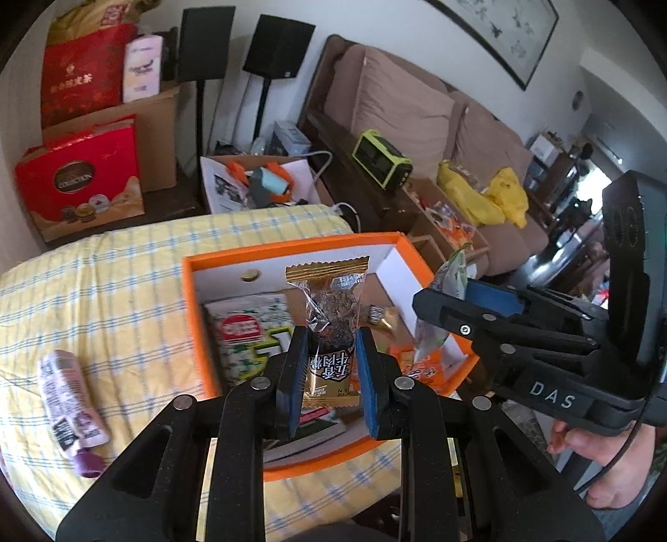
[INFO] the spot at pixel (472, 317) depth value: 0.109 m
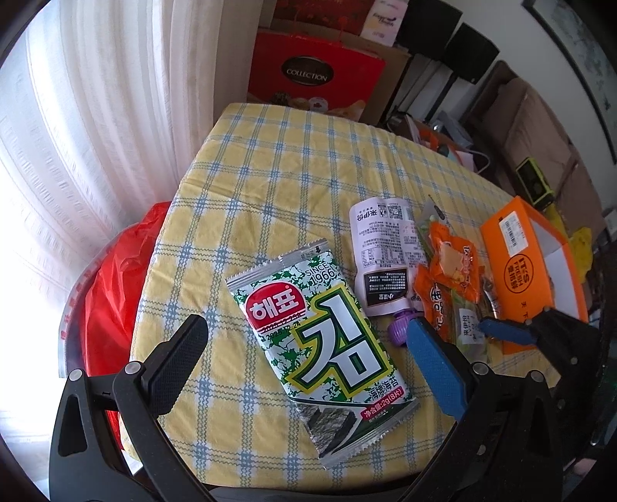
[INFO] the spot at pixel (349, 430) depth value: 0.115 m
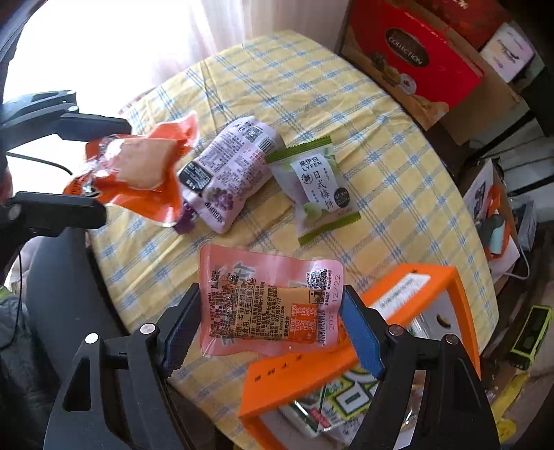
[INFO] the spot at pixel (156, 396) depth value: 0.040 m
